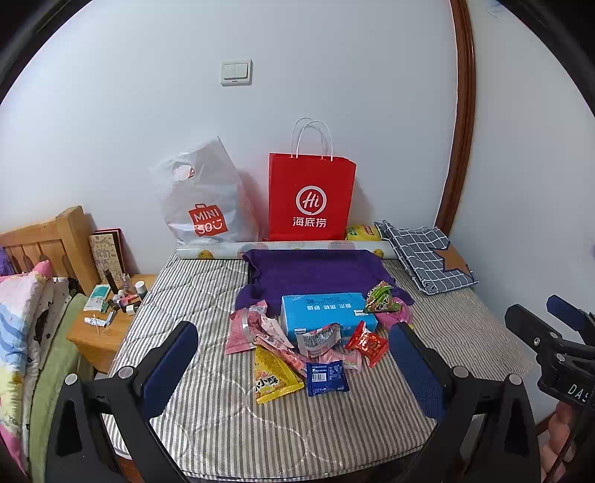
If you stretched a string from the white Miniso plastic bag near (205, 201) straight to the green triangular packet near (380, 297), how long would it be?
1. 9.4 in
2. 33.6 in
3. 17.8 in
4. 63.4 in
=> 3
For this image, is the yellow packet near (273, 375) less than 6 in away from the camera?
1. No
2. Yes
=> 1
Does the white Miniso plastic bag near (205, 201) appear deeper in the image than the striped mattress near (208, 405)?
1. Yes
2. No
=> 1
What's the depth of the wooden nightstand near (108, 327) in this frame?
1. 20.9 in
2. 43.7 in
=> 1
Is the red packet near (366, 343) at less than 20 in from the camera?
1. No
2. Yes
=> 2
Tell me the distance from the camera to the dark blue packet near (326, 378).
1. 6.4 in
2. 21.0 in
3. 11.6 in
4. 3.5 in
=> 3
Guess how far the surface at (132, 197) is from the lens.
1. 43.7 in
2. 24.6 in
3. 13.8 in
4. 77.6 in
=> 2
How long would a straight line from the folded checked cloth near (428, 256) to the red packet near (366, 343) be?
1. 17.5 in
2. 10.8 in
3. 6.6 in
=> 1
